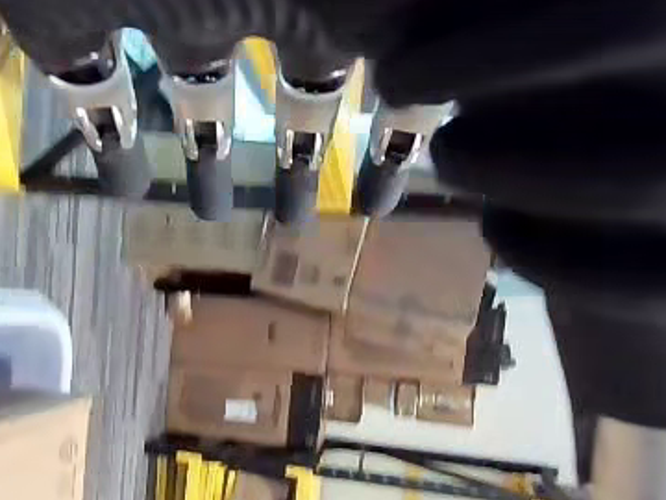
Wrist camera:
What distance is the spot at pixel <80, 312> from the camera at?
approx. 127.7cm
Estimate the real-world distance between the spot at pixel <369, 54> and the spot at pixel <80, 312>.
approx. 134.8cm
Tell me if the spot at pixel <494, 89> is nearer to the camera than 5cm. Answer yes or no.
no
